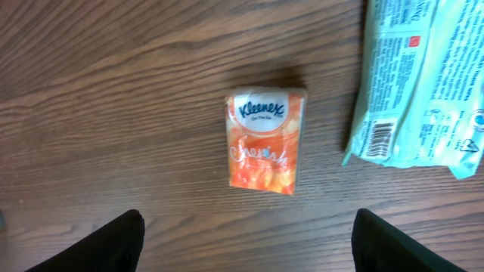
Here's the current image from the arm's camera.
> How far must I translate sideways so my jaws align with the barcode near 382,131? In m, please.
Right: 0.085m
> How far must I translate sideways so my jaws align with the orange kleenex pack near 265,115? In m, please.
Right: 0.015m
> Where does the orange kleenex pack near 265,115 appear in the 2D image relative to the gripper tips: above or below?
Above
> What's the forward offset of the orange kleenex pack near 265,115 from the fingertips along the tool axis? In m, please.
~0.076m
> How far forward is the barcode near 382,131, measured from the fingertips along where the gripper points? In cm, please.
~6.3cm
